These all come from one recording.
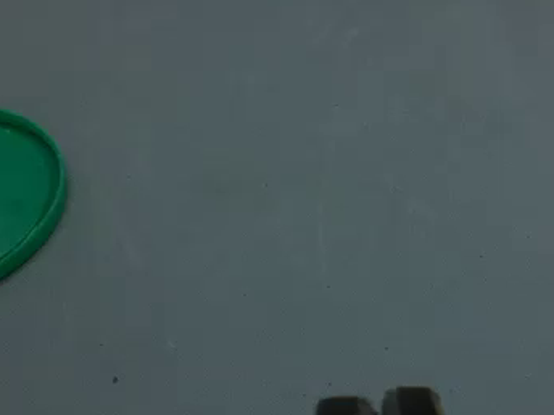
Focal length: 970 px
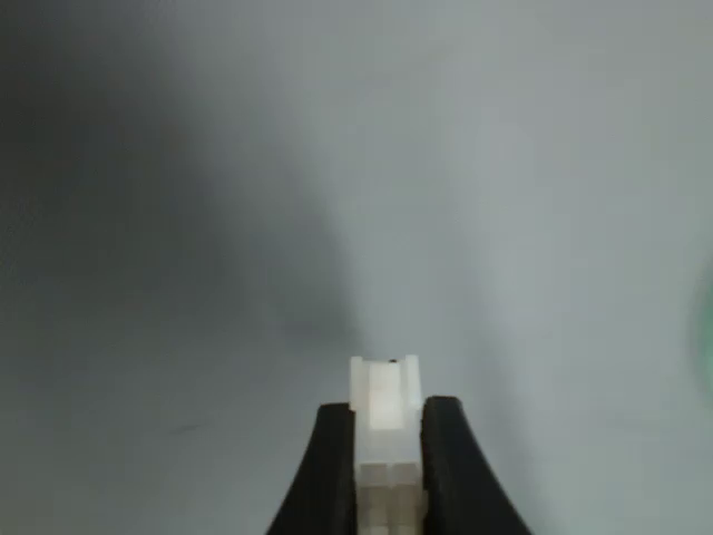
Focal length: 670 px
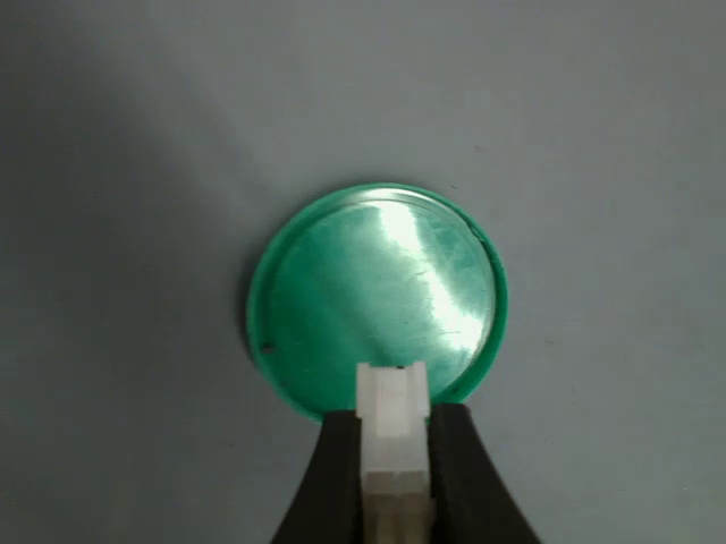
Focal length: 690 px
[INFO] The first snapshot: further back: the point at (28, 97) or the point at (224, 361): the point at (28, 97)
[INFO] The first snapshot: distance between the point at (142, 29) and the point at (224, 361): 17 centimeters
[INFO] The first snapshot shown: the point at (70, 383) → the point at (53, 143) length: 10 centimeters
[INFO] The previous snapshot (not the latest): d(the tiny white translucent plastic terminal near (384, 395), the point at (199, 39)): 7 centimeters
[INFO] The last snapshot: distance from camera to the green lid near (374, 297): 23 centimeters
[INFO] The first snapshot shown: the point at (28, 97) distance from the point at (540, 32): 20 centimeters
